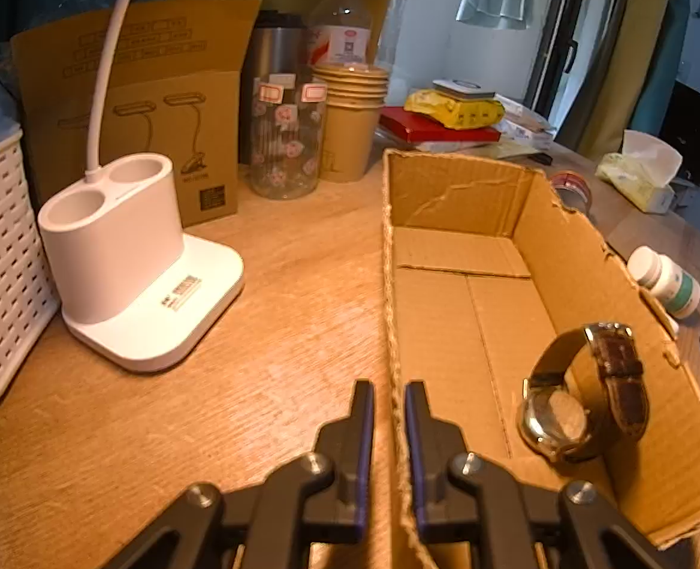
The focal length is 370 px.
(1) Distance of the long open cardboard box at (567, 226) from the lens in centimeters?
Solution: ~20.6 cm
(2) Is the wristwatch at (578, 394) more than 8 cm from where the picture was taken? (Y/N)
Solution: Y
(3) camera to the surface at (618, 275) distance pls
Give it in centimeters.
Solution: ~15.5 cm
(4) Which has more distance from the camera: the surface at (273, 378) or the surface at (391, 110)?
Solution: the surface at (391, 110)
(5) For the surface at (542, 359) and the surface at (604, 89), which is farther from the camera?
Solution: the surface at (604, 89)
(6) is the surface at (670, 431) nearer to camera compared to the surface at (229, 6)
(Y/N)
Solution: Y
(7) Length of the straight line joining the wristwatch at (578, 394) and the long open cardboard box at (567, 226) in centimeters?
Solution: ~10.7 cm
